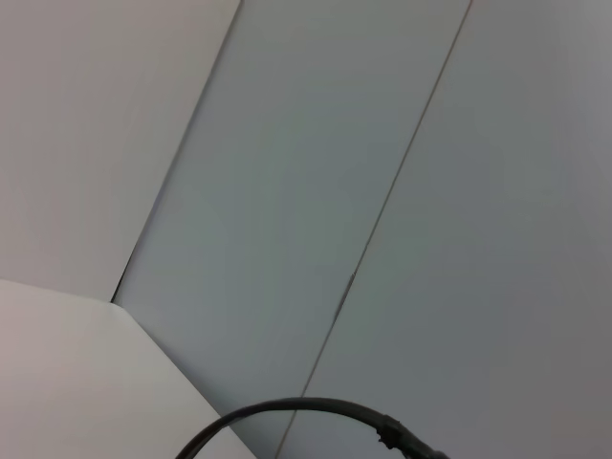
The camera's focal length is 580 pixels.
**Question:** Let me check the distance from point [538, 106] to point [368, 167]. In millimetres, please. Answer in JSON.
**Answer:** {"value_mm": 174}

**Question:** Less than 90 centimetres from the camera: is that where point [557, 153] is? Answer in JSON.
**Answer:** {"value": true}

